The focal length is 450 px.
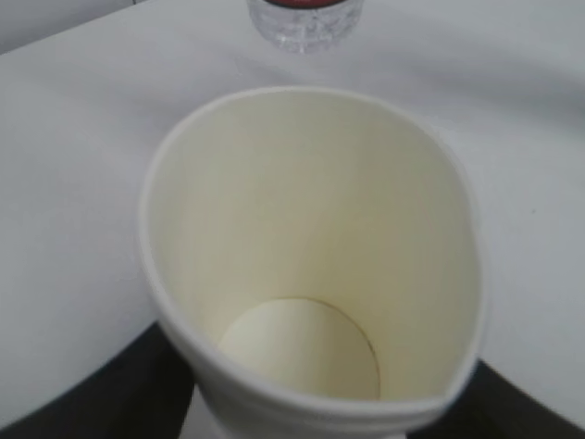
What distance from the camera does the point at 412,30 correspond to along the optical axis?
0.480 metres

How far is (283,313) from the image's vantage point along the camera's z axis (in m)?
0.164

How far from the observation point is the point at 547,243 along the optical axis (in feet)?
0.901

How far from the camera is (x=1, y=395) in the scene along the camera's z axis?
0.637 feet

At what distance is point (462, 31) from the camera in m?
0.483

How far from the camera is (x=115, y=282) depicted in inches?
9.36

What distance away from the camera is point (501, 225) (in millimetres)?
283

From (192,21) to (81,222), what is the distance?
294mm

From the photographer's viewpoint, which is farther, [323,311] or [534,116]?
[534,116]

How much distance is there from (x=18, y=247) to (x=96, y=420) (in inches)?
8.57

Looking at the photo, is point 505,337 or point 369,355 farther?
point 505,337

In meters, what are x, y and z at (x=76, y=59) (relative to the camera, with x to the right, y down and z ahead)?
(-0.193, -0.142, 0.405)

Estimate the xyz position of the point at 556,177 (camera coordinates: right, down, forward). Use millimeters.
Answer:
(184, -30, 320)

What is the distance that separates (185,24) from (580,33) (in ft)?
1.401

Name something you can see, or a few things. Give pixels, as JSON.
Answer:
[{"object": "cup", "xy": [311, 248]}]

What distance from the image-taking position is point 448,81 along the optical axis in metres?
0.408

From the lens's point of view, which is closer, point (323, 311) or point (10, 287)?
point (323, 311)

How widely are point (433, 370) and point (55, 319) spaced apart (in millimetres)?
191
